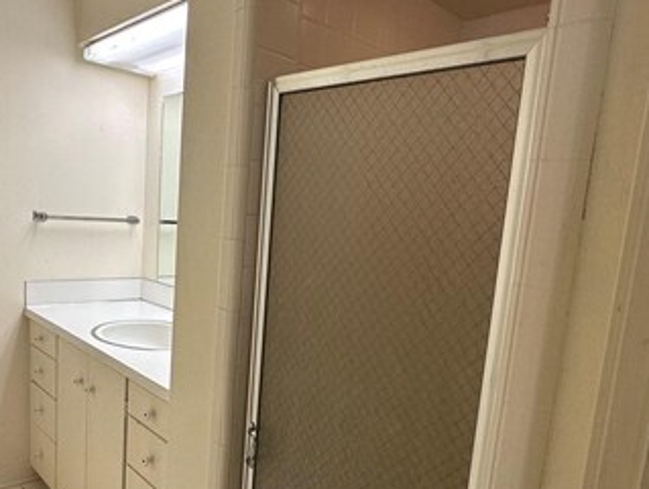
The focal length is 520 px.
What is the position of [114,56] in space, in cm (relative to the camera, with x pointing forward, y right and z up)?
(232, -95, 83)

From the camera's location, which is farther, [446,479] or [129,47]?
[129,47]

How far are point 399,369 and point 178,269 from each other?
654 mm

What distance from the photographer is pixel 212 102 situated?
114cm

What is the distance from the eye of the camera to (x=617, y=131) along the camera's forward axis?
576mm

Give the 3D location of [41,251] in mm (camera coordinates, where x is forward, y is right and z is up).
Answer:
(2268, -1312, -41)

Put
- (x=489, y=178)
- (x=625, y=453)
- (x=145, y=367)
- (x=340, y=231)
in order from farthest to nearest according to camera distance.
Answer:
(x=145, y=367) > (x=340, y=231) > (x=489, y=178) > (x=625, y=453)

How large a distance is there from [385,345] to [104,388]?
4.03ft

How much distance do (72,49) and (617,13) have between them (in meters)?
2.30

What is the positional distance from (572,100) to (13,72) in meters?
2.25

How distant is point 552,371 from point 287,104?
27.4 inches

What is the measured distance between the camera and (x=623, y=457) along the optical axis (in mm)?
442

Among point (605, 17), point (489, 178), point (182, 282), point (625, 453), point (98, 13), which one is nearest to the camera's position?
point (625, 453)

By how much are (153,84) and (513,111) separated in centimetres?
221

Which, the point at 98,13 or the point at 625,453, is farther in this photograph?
the point at 98,13

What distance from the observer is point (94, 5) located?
2.17m

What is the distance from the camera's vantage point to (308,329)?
988 mm

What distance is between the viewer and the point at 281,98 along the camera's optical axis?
1.06 meters

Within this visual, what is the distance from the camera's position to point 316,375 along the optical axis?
968 mm

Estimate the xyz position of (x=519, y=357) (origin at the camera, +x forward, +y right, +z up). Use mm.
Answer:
(622, 225, -137)

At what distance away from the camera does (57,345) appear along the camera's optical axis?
6.61 ft

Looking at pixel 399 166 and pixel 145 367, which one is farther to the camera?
pixel 145 367

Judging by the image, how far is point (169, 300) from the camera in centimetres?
245
